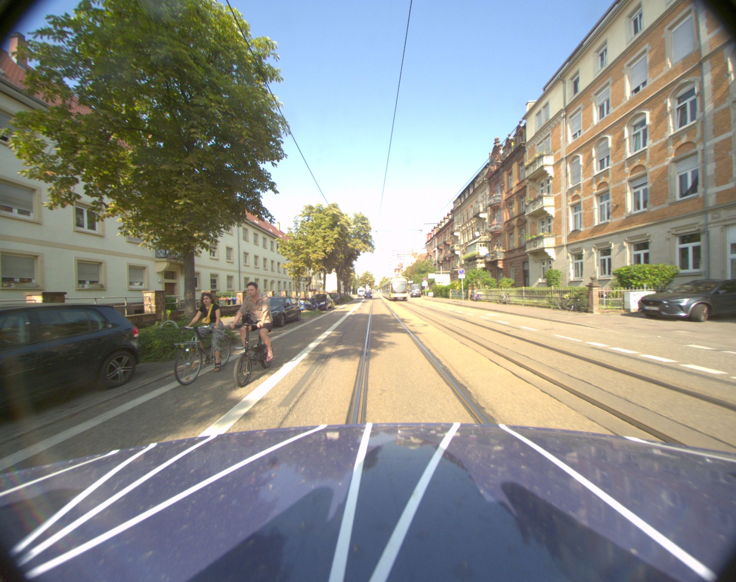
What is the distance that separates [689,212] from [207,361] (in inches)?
891

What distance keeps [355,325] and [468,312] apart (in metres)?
8.90

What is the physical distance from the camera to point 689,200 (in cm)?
1367

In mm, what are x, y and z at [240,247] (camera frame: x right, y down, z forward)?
(-14723, -5240, 29457)

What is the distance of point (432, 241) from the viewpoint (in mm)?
73595

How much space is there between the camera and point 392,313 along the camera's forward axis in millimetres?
17784

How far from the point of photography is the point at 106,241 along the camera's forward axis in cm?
1472

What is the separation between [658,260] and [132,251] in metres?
32.0

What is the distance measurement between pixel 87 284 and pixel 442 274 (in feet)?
134

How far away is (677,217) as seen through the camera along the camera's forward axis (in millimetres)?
14159

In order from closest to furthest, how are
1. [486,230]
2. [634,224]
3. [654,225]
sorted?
[654,225] → [634,224] → [486,230]

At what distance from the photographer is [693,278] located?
13602mm

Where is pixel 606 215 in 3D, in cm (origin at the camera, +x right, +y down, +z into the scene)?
(1732, -573, 1893)

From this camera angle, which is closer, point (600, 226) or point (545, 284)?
point (600, 226)

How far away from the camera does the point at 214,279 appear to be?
24.7 meters

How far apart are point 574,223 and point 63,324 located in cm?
2905

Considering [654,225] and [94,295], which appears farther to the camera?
[654,225]

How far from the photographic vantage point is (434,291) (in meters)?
45.1

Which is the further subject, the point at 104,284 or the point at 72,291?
the point at 104,284

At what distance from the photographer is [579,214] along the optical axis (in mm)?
21276

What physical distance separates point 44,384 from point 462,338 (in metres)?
8.97

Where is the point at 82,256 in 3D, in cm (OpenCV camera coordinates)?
(-1498, -193, 1349)

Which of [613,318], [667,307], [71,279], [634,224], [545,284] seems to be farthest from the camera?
[545,284]
